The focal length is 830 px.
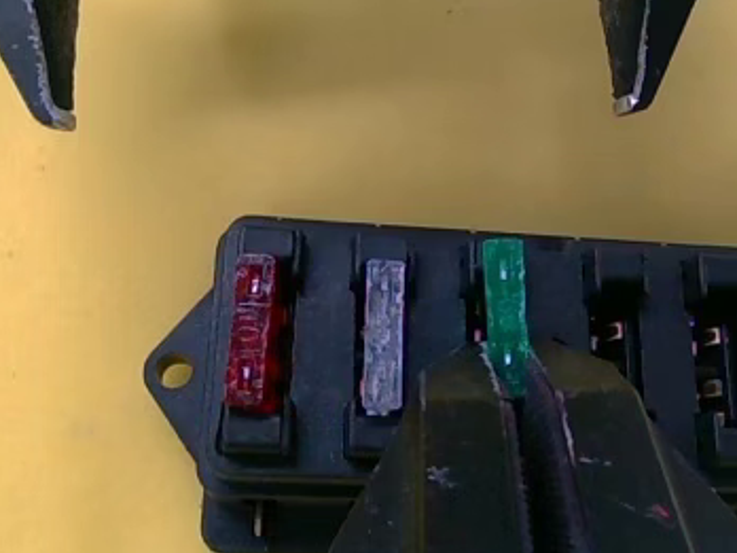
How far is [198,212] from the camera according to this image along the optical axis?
0.132 meters

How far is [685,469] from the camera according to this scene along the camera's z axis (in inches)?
2.65

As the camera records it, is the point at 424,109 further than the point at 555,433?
Yes

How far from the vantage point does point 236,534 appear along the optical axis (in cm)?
11.4

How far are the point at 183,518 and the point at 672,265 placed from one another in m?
0.078

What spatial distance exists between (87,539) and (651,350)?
8.1 centimetres

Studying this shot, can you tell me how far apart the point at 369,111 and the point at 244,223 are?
0.038 meters

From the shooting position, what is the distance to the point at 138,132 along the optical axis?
5.34 inches

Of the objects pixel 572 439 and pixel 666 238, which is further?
pixel 666 238

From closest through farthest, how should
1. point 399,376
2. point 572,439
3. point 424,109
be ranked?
point 572,439 → point 399,376 → point 424,109

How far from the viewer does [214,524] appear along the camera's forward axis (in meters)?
0.114

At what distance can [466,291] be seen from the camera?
0.112 meters

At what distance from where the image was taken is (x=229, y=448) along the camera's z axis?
0.336 feet

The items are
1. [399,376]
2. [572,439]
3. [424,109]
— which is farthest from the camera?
[424,109]

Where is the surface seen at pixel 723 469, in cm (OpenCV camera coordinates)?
(4.8, 2.6, 10.8)

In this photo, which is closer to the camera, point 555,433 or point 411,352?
point 555,433

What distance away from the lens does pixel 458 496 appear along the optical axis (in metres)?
0.065

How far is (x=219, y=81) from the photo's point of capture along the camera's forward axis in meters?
0.140

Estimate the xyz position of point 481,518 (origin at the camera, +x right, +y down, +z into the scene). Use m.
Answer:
(0.009, 0.019, 0.064)

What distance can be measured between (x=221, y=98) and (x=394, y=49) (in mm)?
31

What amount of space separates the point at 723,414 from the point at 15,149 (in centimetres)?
11.2

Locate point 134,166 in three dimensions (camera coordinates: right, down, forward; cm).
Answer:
(-3.6, -1.7, 13.4)

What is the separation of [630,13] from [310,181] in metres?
0.056
